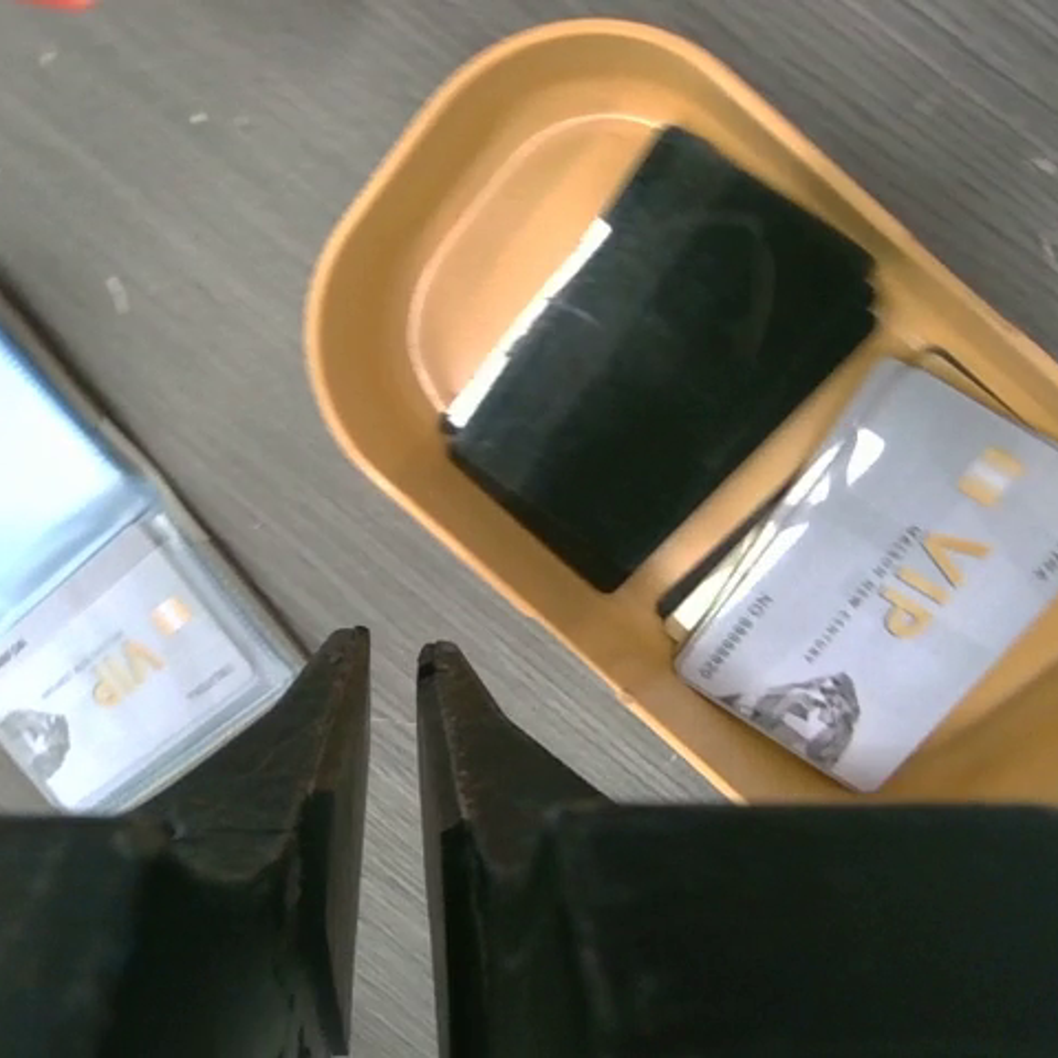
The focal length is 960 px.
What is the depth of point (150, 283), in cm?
25.2
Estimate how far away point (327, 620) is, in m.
0.265
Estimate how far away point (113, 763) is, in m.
0.286
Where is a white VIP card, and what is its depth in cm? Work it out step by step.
Position in the image: (944, 519)
Edges: (785, 744), (1016, 424)
Size in pixels = sqrt((1016 - 785)^2 + (744 - 424)^2) = 395 px
Actual size ≈ 8.6 cm
Distance = focal length * actual size / size in pixels = 960 * 8.6 / 395 = 20.9 cm
